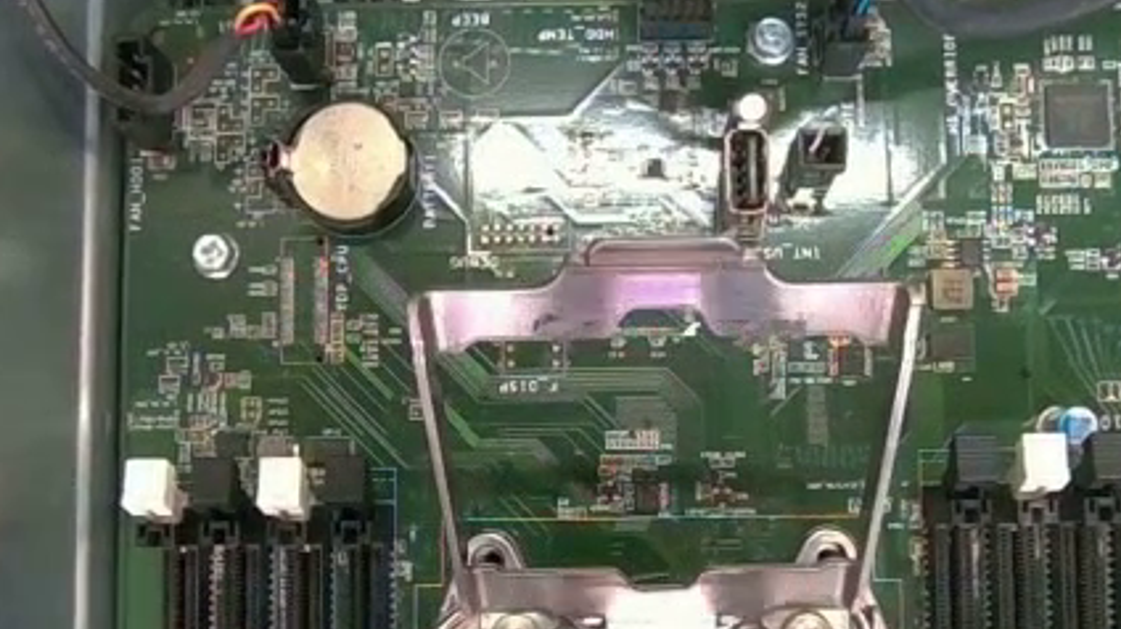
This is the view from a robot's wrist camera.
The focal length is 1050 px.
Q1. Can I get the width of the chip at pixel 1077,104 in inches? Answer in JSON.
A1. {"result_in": 0.5}

